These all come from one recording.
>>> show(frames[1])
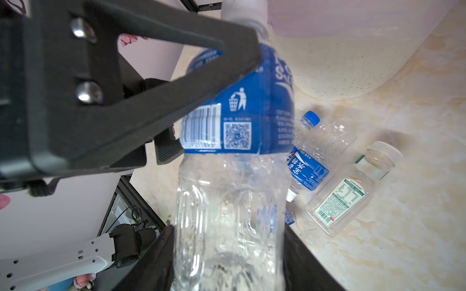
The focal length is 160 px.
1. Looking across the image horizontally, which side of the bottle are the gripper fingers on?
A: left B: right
A
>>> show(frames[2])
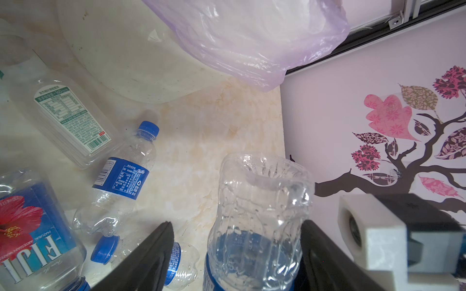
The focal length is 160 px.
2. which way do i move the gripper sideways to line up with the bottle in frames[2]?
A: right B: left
B
